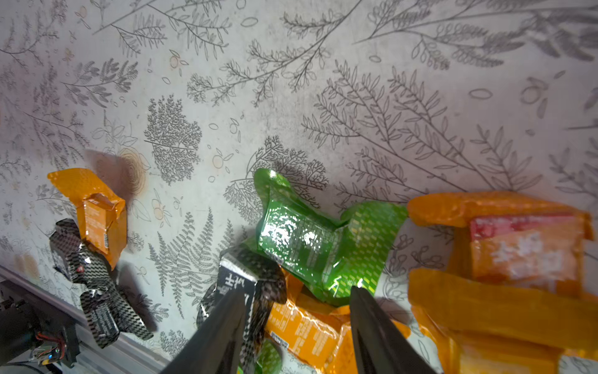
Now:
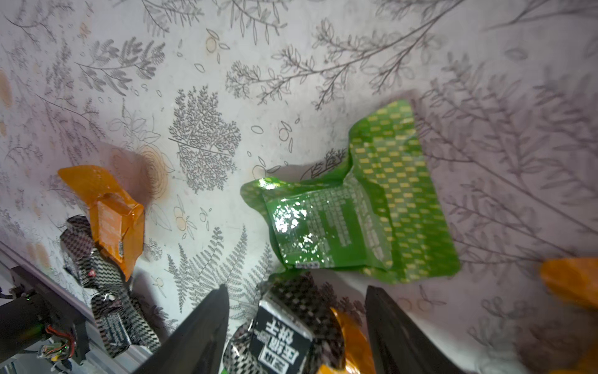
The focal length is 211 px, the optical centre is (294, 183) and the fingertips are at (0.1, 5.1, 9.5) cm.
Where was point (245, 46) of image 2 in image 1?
[199, 62]
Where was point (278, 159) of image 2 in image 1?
[231, 148]
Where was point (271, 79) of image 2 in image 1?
[220, 85]
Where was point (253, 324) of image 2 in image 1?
[217, 284]
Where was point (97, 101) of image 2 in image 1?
[81, 114]
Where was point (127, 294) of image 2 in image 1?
[114, 285]
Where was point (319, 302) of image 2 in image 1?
[267, 258]
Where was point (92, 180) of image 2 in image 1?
[79, 182]
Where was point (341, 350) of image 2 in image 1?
[280, 289]
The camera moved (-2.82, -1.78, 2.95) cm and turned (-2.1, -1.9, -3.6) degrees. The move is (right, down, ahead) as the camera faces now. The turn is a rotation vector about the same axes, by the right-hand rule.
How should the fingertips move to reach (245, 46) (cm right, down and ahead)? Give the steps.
In image 1: (199, 62)
Lens distortion: small
With the camera's turn undone = (199, 62) rotated by (2.1, 1.9, 3.6) degrees = (213, 48)
Shift in x = 213 - 245 = -32 px
Pixels from centre = 213 - 294 = -81 px
Depth = (focal length * move right - pixels from centre * move ahead) / shift = (211 * (-2.82) - (-81) * 2.95) / (-32) = (-595.02 - (-238.95)) / (-32) = -356.07 / (-32) = 11.1 cm
Right of the camera ~ -2.6 cm
Down from the camera ~ -6.7 cm
From the fingertips = (right, down, depth) - fingertips = (-2.6, -6.7, 11.1) - (0.1, 5.1, 9.5) = (-2.7, -11.8, 1.6) cm
Between the fingers? no
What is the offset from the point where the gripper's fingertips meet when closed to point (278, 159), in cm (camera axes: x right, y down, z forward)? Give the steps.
In image 1: (231, 148)
Lens distortion: small
With the camera's turn undone = (231, 148) rotated by (2.1, 1.9, 3.6) degrees = (241, 137)
Shift in x = 241 - 278 = -37 px
Pixels from centre = 241 - 294 = -53 px
Depth = (focal length * move right - pixels from centre * move ahead) / shift = (211 * (-2.82) - (-53) * 2.95) / (-37) = (-595.02 - (-156.35)) / (-37) = -438.67 / (-37) = 11.9 cm
Right of the camera = (x - centre x) * depth / focal length = (278 - 294) * 11.9 / 211 = -0.9 cm
Down from the camera = (y - centre y) * depth / focal length = (159 - 183) * 11.9 / 211 = -1.4 cm
From the fingertips = (right, down, depth) - fingertips = (-0.9, -1.4, 11.9) - (0.1, 5.1, 9.5) = (-1.0, -6.5, 2.4) cm
Between the fingers? no
